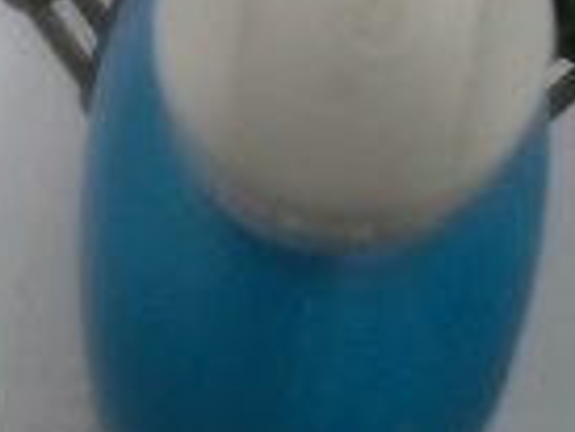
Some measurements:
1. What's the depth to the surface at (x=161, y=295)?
The depth is 3.6 in.
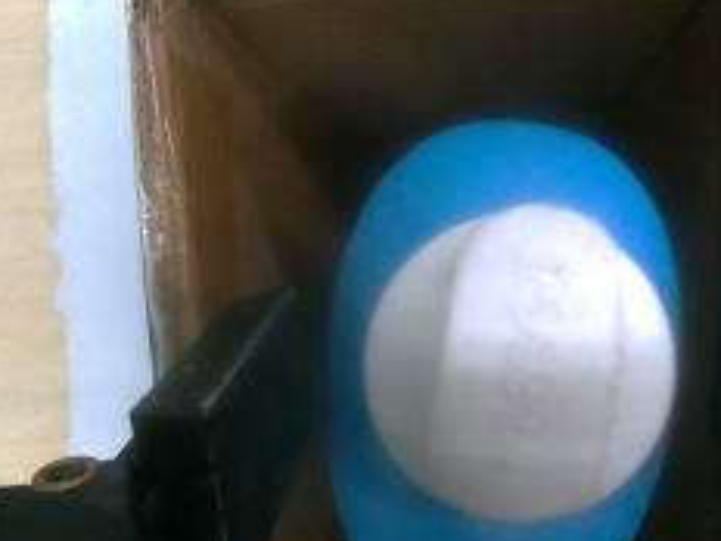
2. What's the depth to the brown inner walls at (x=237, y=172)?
The depth is 5.1 in.
